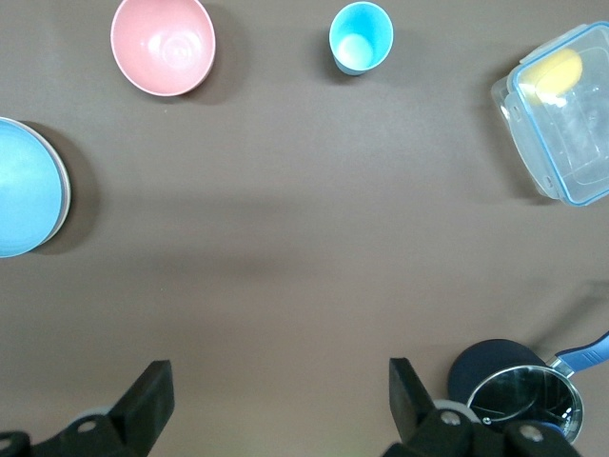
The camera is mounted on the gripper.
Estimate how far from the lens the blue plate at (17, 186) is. About 54.1 centimeters
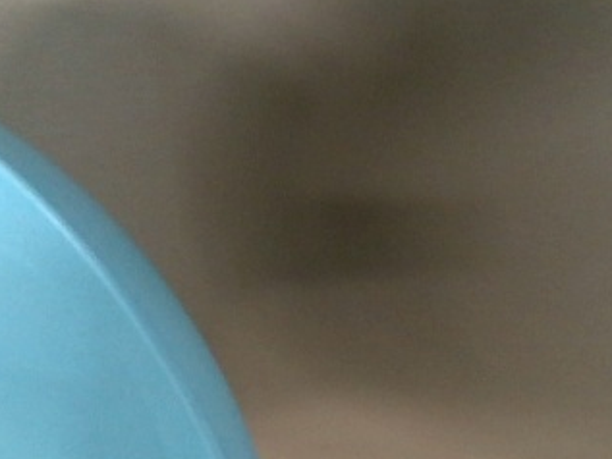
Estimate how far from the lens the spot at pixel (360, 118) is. About 27.3 centimeters
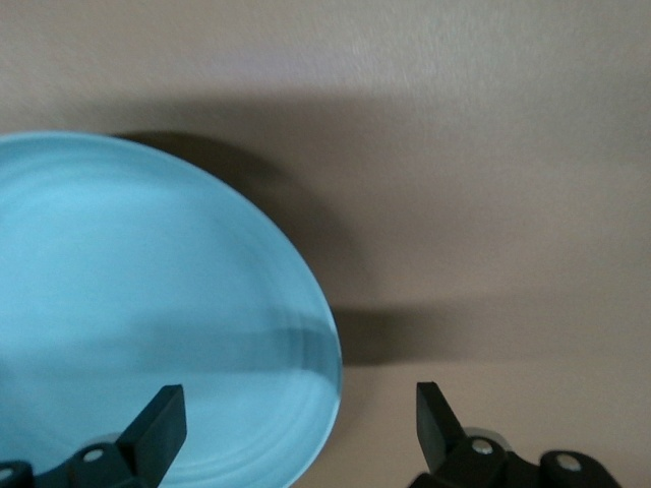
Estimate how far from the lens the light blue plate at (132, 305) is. About 18.1 centimeters
